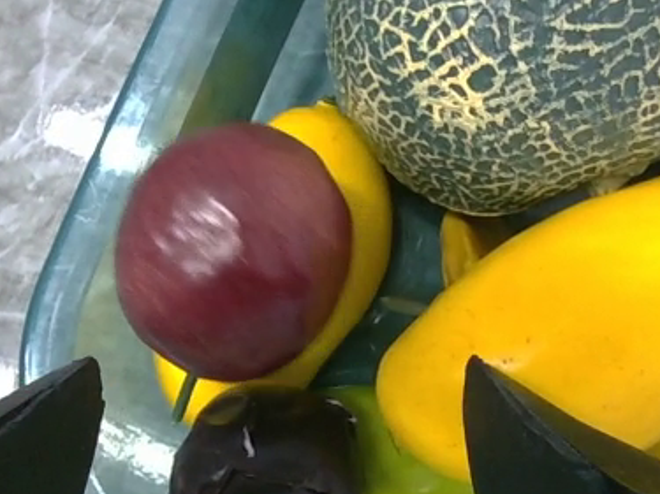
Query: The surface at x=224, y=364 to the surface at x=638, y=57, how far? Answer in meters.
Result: 0.116
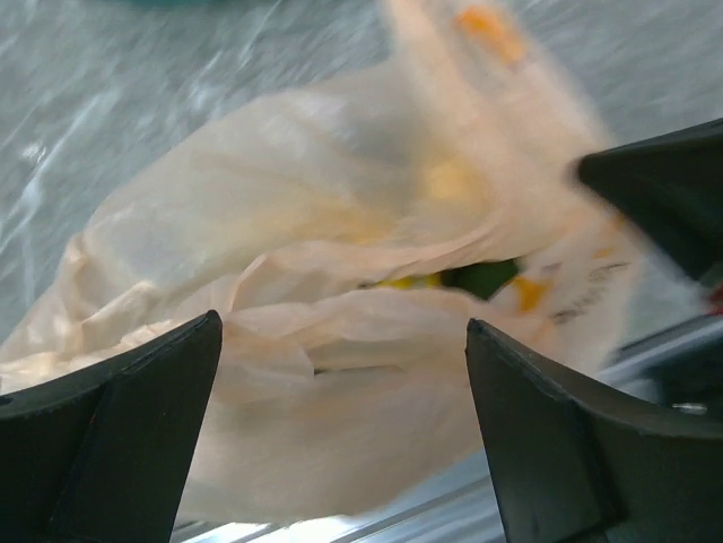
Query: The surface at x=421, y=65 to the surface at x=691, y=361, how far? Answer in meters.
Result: 0.321
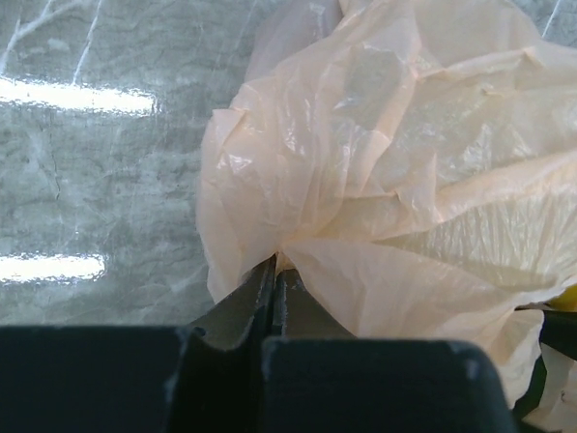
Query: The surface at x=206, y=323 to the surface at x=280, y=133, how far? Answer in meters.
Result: 0.125
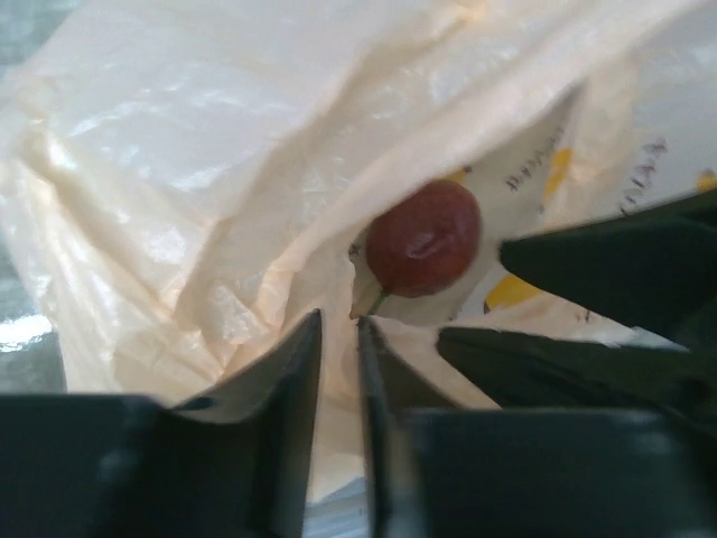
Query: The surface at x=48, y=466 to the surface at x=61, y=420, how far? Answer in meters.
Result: 0.003
